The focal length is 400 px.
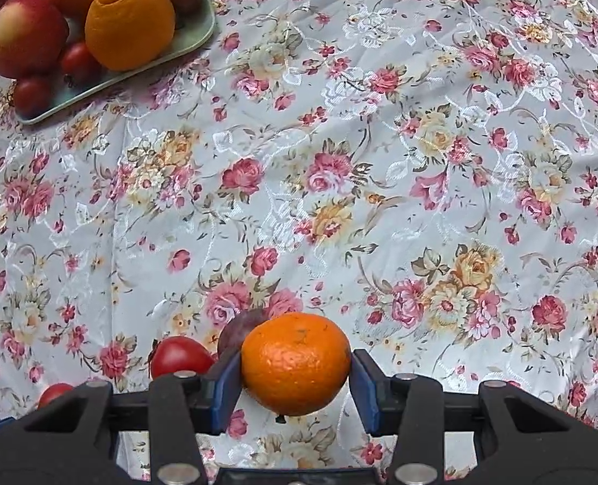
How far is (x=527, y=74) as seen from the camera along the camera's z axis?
0.817 ft

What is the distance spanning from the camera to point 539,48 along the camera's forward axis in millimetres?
255

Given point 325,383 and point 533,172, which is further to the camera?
point 533,172

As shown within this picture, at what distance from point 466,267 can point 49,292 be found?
10.51 inches

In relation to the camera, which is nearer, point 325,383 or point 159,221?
point 325,383

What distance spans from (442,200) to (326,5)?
17.5cm

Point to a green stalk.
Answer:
(155, 348)

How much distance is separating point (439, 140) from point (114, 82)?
0.23m

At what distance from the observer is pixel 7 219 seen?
25.2 centimetres

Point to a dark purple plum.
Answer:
(241, 330)

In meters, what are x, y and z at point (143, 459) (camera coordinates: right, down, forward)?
(-0.093, 0.128, 0.204)

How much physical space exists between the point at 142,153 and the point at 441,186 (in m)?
0.19

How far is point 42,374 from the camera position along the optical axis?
0.729 ft

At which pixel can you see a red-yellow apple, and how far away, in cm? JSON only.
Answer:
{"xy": [27, 34], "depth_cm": 22.8}

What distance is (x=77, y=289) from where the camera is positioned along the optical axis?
234 millimetres

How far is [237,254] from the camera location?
0.763ft

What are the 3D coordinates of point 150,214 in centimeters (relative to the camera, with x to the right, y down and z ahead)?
(-9.3, -1.8, 24.3)

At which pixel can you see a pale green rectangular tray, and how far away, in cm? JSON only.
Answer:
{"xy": [192, 42], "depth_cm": 27.0}

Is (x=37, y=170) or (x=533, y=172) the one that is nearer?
(x=533, y=172)

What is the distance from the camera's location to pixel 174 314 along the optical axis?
22.6 centimetres

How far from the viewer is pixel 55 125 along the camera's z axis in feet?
0.88
